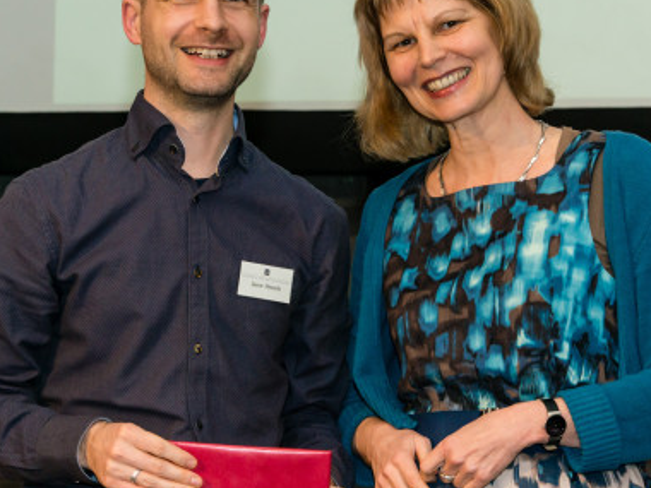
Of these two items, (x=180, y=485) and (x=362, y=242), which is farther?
(x=362, y=242)

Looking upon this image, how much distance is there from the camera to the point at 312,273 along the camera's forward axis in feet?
6.60

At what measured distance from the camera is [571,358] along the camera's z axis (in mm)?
1728

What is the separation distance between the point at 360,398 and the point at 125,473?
0.52 m

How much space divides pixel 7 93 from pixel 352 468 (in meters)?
2.07

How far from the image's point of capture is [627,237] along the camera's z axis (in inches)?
68.1

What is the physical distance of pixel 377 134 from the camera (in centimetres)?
212

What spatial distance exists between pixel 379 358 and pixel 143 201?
0.47m

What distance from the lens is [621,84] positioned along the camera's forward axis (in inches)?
124

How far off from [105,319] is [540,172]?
0.72 metres

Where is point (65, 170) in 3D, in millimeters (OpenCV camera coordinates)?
(-416, -118, 1896)

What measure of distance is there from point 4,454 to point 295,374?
1.66ft

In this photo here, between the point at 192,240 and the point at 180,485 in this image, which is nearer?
the point at 180,485

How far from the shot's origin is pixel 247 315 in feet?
6.20

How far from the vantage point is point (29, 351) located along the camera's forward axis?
71.4 inches

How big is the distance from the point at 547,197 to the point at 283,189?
47 cm

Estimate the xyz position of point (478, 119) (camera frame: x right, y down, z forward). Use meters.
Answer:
(0.25, -0.20, 1.91)

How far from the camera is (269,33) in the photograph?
11.1ft

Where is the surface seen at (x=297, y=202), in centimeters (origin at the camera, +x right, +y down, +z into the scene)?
(-5, -7, 203)

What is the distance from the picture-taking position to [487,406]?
5.79 ft
